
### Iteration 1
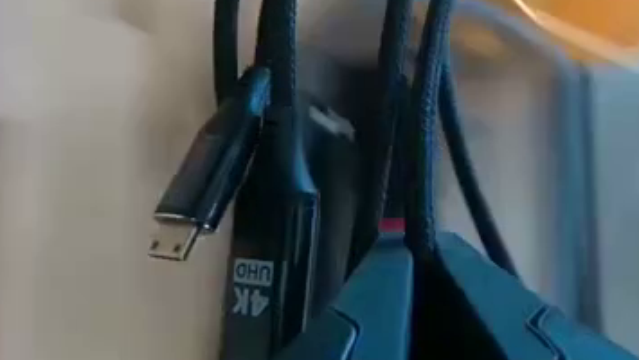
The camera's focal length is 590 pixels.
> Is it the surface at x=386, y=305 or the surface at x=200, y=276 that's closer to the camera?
The surface at x=386, y=305.
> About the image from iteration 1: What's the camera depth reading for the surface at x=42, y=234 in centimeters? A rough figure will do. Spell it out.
Twenty-two centimetres.
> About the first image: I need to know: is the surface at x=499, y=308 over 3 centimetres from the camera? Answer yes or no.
Yes.

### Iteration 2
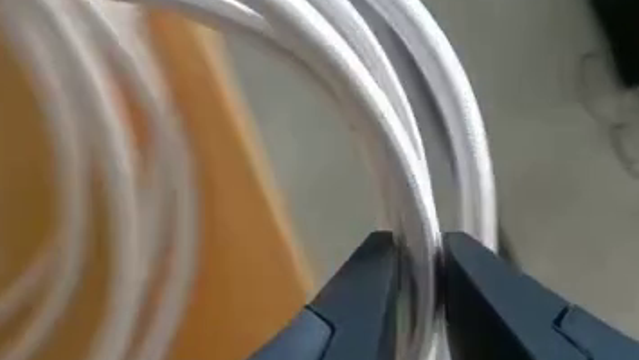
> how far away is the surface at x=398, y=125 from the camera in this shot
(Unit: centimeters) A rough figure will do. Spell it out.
Ten centimetres.
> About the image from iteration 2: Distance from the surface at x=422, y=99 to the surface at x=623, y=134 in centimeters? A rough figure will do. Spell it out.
Two hundred twenty-six centimetres.
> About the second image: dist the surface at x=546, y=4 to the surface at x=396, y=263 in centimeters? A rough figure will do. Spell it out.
Two hundred eight centimetres.

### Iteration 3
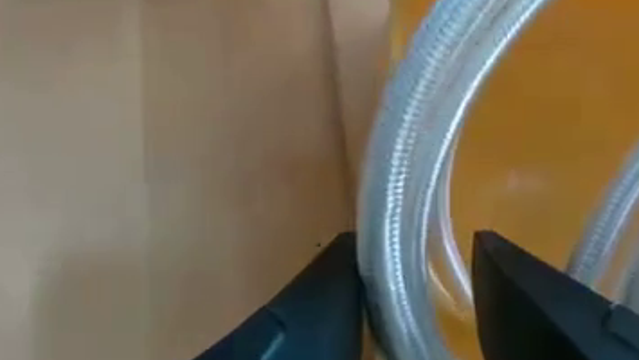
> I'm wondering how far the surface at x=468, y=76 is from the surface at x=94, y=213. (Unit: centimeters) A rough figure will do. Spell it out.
Ten centimetres.
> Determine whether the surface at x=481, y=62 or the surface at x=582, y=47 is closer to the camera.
The surface at x=481, y=62.
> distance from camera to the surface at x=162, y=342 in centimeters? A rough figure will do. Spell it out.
Fifteen centimetres.

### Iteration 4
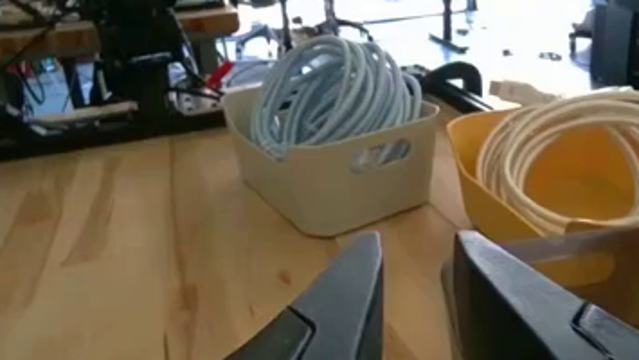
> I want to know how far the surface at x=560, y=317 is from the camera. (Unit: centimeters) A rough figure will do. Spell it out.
Seven centimetres.
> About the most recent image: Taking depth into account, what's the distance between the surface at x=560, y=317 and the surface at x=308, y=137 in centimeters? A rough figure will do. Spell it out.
Forty-four centimetres.
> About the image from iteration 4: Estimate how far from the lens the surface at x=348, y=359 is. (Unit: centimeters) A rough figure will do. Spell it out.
Six centimetres.
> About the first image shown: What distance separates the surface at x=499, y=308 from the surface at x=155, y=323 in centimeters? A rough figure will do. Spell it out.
Nineteen centimetres.
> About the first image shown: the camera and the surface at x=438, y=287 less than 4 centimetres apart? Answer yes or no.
No.
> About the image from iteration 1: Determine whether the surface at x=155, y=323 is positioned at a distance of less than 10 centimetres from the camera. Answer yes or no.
No.
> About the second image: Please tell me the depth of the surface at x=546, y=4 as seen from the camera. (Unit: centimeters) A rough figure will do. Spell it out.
One hundred ninety-three centimetres.
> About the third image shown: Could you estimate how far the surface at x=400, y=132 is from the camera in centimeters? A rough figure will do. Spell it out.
Nine centimetres.
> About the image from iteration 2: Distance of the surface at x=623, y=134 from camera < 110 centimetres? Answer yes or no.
No.
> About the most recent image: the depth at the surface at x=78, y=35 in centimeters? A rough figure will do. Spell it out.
One hundred fifty-six centimetres.
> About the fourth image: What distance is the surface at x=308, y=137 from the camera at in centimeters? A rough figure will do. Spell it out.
Fifty centimetres.
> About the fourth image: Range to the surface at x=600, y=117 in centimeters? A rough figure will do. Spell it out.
Forty-two centimetres.
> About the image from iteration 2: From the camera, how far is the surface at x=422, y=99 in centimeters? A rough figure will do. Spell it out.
Eleven centimetres.
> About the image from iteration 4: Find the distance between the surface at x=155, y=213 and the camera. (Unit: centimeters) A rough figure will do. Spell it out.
Fifty-five centimetres.
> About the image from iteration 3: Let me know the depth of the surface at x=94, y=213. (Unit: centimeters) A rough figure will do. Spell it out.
Fifteen centimetres.
